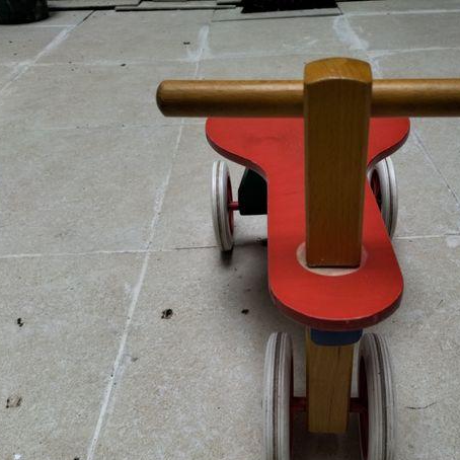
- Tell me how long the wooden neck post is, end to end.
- The maximum extent of the wooden neck post is roughly 17.8 centimetres.
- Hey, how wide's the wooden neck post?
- The real width of the wooden neck post is roughly 5.4 centimetres.
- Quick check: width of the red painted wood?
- Side to side, the width of the red painted wood is about 24.6 centimetres.
